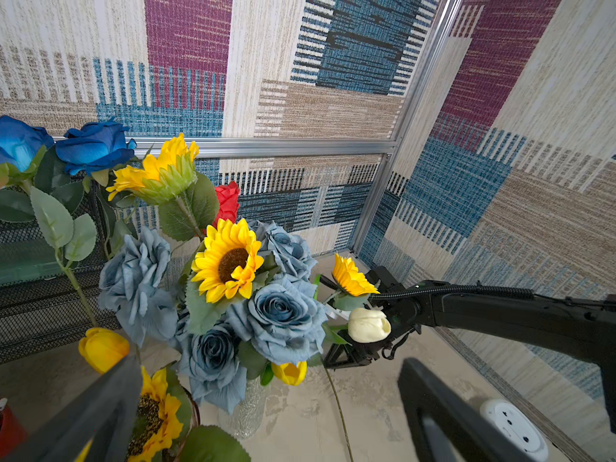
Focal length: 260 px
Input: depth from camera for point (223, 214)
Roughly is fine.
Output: 28 cm
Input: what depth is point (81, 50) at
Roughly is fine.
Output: 32 cm
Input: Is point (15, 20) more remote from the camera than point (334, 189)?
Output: No
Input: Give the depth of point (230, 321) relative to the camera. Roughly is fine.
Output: 22 cm
